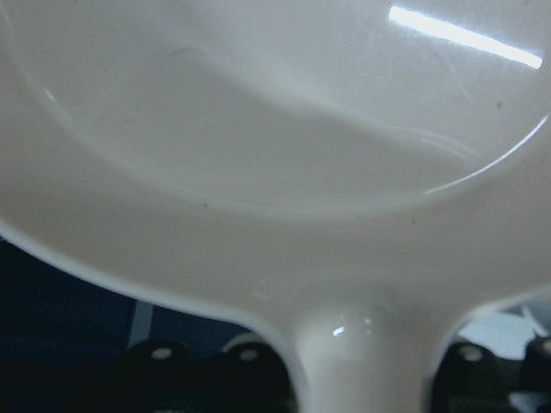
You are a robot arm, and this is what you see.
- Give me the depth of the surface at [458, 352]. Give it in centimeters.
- approximately 10.5 centimeters
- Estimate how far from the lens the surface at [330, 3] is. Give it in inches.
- approximately 6.6 inches
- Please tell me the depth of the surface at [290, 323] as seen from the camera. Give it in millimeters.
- approximately 122 millimeters
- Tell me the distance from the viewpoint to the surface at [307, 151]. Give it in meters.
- approximately 0.177 meters
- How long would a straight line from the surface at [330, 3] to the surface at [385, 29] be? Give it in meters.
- approximately 0.021 meters
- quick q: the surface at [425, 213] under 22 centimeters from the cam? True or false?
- true
